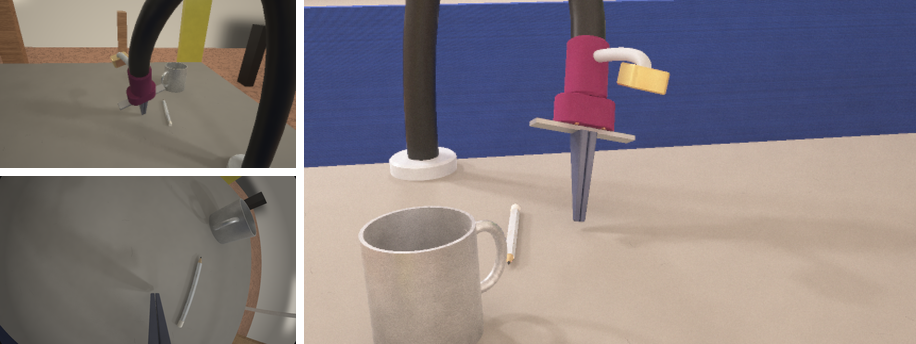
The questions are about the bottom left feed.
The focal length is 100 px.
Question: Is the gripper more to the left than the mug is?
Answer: Yes

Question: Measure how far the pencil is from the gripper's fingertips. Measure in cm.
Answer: 7.1

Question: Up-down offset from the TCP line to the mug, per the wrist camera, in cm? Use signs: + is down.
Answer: -10.8

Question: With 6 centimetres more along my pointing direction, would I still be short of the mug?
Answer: No

